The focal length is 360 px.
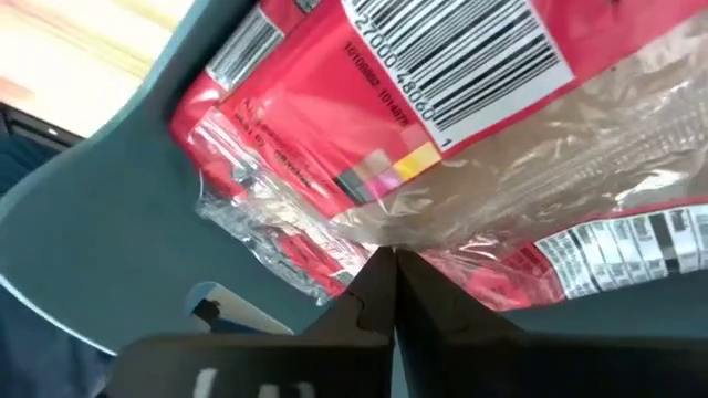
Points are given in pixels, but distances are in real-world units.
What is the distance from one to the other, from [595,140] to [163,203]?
13.1 centimetres

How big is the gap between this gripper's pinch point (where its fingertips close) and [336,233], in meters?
0.018

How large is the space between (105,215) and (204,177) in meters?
0.033

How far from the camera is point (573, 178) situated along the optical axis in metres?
0.085

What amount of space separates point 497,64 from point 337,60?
0.108 feet

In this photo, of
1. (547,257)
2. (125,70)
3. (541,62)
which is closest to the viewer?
(541,62)

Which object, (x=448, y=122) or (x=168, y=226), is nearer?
(x=448, y=122)

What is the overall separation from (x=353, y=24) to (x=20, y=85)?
0.794 ft

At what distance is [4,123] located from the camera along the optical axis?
0.764 feet

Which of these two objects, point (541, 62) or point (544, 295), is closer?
point (541, 62)

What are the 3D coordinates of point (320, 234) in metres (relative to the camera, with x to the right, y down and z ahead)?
(-0.011, 0.011, 0.114)

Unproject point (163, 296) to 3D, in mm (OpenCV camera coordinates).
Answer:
(-70, 35, 129)

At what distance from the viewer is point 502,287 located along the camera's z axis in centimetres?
10.9

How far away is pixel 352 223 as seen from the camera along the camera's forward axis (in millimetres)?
104

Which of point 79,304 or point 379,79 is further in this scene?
point 79,304

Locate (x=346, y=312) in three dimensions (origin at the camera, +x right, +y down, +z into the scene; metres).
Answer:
(-0.001, 0.020, 0.065)

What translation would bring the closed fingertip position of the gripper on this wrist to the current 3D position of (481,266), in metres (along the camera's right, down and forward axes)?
(0.028, 0.002, -0.002)

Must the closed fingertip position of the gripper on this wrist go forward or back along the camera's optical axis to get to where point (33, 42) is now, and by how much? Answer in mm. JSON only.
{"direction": "forward", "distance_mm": 79}

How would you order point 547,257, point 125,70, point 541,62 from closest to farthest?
1. point 541,62
2. point 547,257
3. point 125,70

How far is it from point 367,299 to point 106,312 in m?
0.096

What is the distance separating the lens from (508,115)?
0.078m

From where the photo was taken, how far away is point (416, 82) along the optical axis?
77 millimetres

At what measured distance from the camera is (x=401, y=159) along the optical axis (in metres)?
0.090

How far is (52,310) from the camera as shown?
102mm

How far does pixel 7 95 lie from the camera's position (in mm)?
215

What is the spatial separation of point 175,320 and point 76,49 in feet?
0.514

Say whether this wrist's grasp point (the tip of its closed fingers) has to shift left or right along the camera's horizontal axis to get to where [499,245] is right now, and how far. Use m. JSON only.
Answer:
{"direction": "right", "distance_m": 0.032}
